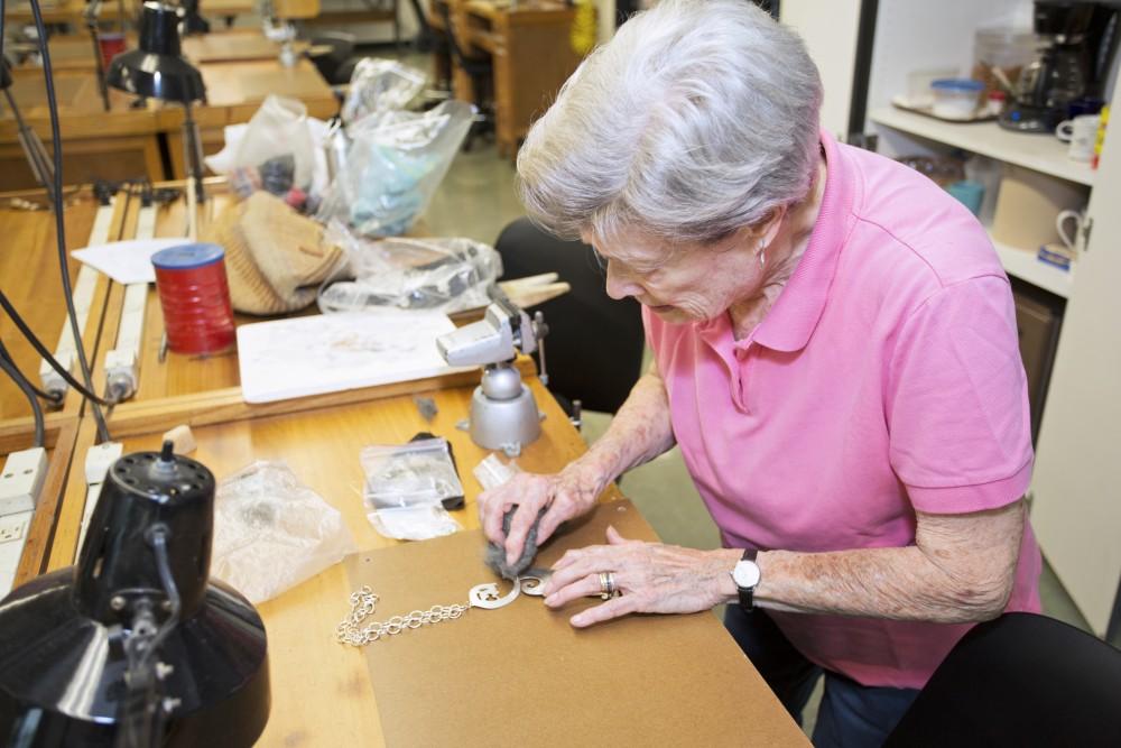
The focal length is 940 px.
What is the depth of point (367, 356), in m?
1.556
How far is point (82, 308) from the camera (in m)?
1.823
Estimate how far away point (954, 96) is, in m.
2.703
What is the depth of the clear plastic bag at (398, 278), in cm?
182.1
